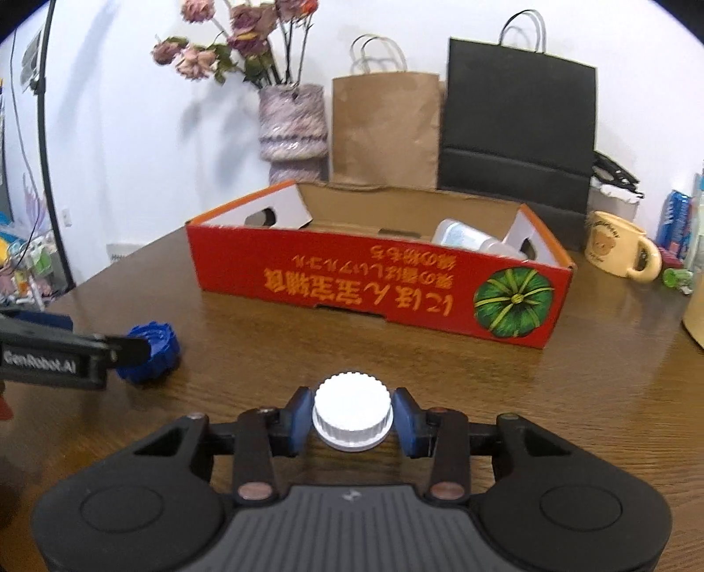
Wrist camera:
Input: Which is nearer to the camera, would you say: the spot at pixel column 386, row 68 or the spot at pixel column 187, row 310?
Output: spot at pixel column 187, row 310
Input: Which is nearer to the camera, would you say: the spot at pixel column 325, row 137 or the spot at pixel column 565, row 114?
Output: spot at pixel column 565, row 114
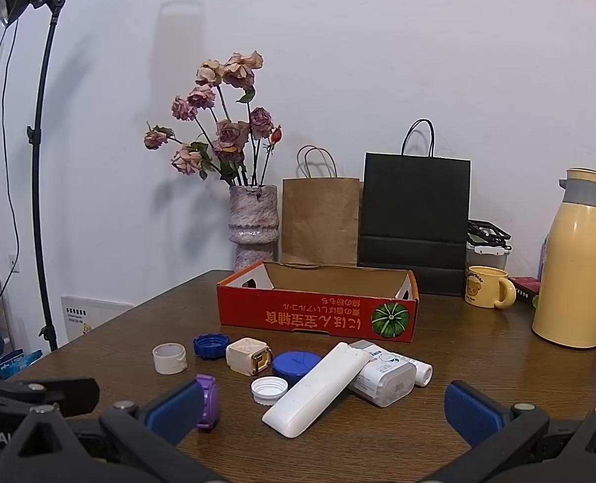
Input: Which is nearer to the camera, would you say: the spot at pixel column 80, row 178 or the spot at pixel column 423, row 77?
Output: spot at pixel column 423, row 77
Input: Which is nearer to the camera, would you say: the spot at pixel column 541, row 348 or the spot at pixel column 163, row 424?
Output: spot at pixel column 163, row 424
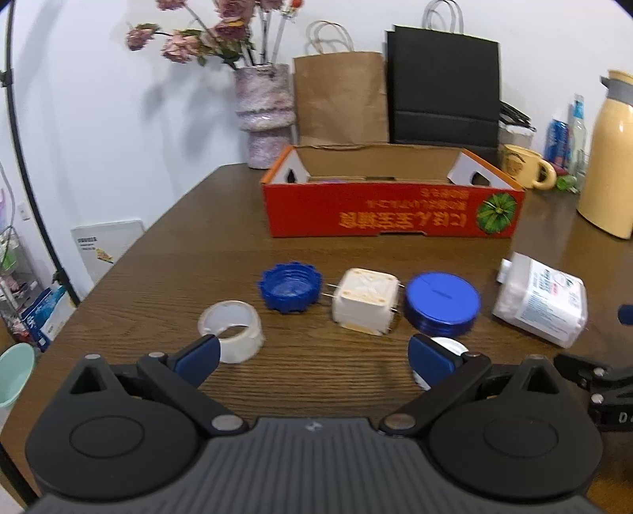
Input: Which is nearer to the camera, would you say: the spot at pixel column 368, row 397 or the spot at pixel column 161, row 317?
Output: spot at pixel column 368, row 397
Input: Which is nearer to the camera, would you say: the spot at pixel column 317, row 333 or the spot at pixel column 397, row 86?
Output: spot at pixel column 317, row 333
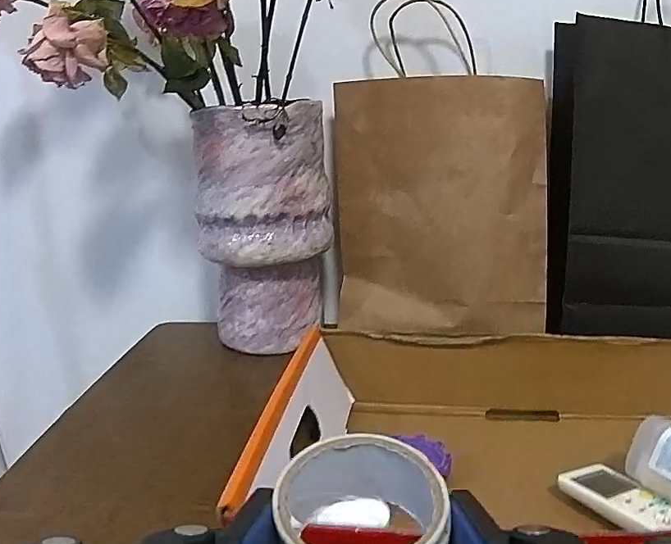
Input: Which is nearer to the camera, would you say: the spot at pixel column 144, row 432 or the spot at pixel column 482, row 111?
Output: spot at pixel column 144, row 432
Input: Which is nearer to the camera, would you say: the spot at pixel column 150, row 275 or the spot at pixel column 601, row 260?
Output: spot at pixel column 601, row 260
